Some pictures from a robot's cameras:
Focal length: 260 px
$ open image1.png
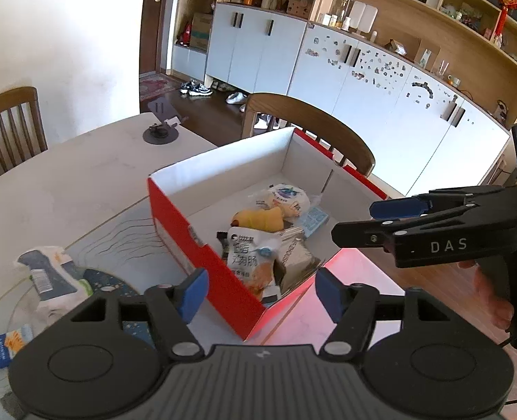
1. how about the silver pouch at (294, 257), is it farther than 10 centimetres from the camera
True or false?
true
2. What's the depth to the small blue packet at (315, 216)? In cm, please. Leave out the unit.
41.3
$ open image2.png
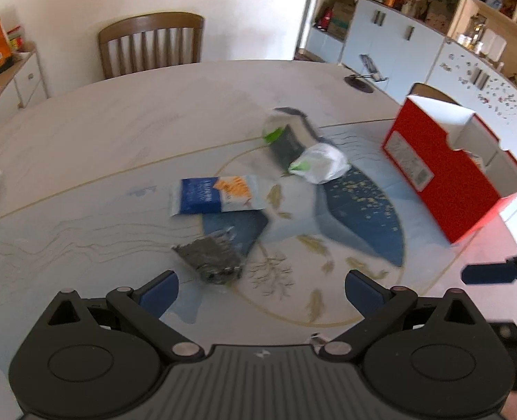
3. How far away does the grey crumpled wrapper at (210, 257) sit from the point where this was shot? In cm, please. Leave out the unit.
21.5
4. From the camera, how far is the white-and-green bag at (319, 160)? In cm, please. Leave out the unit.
28.4
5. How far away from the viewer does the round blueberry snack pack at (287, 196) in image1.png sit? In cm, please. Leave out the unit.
40.2
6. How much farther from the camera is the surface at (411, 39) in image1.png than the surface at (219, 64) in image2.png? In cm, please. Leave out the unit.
84.3
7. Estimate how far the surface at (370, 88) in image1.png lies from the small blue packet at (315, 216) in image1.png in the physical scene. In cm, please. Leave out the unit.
158.9
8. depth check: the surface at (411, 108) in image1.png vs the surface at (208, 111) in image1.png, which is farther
surface at (208, 111) in image1.png
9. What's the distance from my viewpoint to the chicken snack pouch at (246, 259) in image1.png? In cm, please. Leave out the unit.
31.7
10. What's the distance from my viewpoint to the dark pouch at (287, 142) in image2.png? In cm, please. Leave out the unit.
31.5
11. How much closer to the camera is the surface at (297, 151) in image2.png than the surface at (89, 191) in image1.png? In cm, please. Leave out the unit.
9.1
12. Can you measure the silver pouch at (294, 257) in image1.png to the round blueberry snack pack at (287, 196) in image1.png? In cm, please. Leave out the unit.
10.9
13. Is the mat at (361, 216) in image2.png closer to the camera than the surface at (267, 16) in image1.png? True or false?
true
